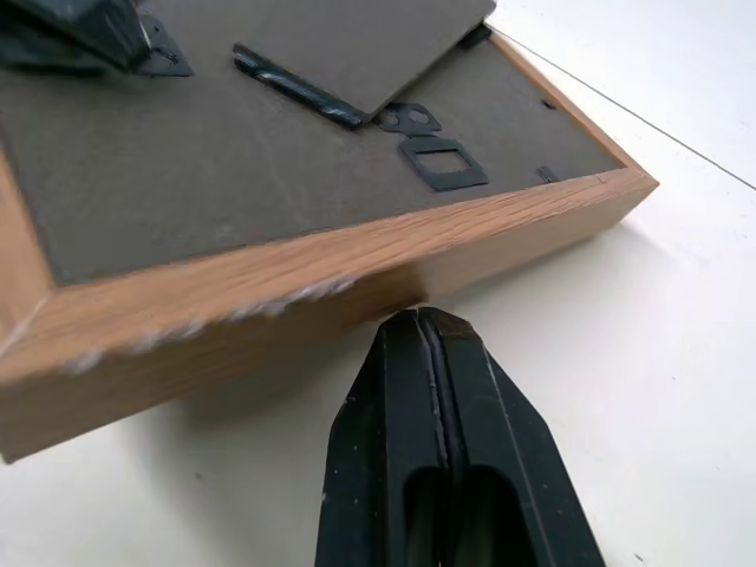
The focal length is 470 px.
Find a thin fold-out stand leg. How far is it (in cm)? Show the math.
Location: (297, 86)
Opposite edges: (234, 53), (363, 124)
Span in pixels = √((363 − 234)² + (124 − 53)²) = 147 px
Actual span ≈ 3.4 cm
Distance from the camera = focal length × actual span ÷ span in pixels = 470 × 3.4 ÷ 147 = 10.9 cm
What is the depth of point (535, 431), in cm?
6.4
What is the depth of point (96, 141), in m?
0.077
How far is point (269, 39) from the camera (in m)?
0.119
